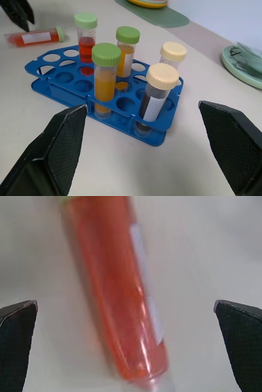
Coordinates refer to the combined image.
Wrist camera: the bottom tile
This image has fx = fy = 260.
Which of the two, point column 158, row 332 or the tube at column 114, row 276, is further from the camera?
Point column 158, row 332.
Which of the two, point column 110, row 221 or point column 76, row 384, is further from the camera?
Point column 76, row 384.
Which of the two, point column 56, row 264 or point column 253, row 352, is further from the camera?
Point column 56, row 264.
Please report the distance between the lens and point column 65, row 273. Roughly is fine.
About 5 in.
